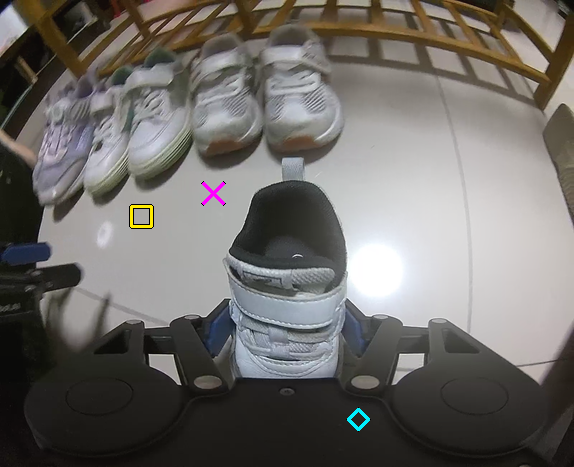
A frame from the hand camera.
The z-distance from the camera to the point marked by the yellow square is 24.2 cm.
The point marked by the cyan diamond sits 4.4 cm from the camera.
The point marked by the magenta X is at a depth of 23.3 cm.
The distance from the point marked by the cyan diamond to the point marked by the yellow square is 26.3 cm.
